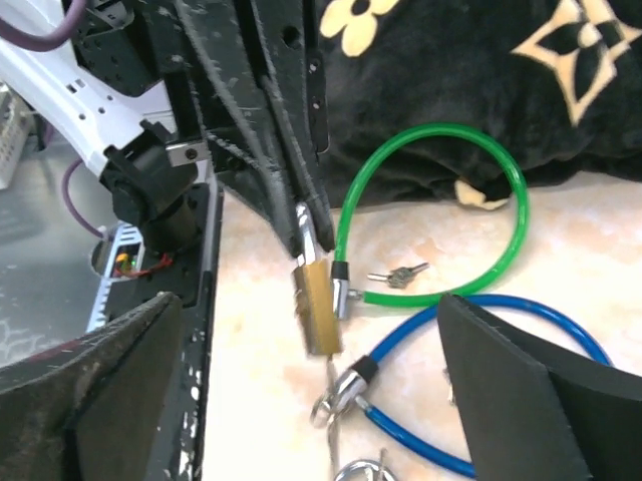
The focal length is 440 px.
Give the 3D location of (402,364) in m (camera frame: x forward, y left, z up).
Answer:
(0.405, -0.077, -0.116)

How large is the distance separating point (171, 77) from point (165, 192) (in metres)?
0.256

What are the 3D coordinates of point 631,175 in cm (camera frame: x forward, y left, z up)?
(52.7, -38.4, 8.0)

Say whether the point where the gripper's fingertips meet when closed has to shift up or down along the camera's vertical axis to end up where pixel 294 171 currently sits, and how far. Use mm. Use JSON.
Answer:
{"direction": "up", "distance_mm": 47}

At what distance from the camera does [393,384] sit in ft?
1.291

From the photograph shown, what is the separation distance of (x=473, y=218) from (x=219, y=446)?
369 millimetres

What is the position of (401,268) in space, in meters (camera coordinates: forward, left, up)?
(0.475, -0.089, -0.030)

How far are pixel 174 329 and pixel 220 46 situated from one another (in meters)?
0.102

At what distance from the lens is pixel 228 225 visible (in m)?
0.551

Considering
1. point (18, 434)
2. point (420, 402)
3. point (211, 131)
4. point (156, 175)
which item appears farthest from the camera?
point (156, 175)

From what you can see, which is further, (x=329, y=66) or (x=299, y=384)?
(x=329, y=66)

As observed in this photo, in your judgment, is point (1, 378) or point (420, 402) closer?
point (1, 378)

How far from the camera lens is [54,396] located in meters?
0.076

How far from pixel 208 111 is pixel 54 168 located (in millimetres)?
592

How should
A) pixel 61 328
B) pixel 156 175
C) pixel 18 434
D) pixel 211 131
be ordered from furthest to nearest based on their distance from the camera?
pixel 61 328, pixel 156 175, pixel 211 131, pixel 18 434

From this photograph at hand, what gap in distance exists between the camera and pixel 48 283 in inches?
20.03

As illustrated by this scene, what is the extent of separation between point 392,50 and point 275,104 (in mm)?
343

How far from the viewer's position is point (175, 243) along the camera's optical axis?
0.501 m

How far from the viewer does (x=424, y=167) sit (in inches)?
19.92

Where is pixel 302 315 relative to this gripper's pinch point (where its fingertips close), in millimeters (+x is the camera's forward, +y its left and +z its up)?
(0, 4, -4)

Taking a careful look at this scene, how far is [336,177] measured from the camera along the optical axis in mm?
510

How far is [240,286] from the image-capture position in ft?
1.595

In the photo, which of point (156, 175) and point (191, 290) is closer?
point (156, 175)

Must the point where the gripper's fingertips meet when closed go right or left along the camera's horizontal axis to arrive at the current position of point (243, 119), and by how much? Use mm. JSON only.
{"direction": "left", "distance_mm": 26}

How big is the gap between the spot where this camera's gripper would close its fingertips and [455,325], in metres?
0.047

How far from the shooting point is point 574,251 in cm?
47.2

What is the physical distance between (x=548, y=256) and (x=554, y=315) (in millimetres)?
83
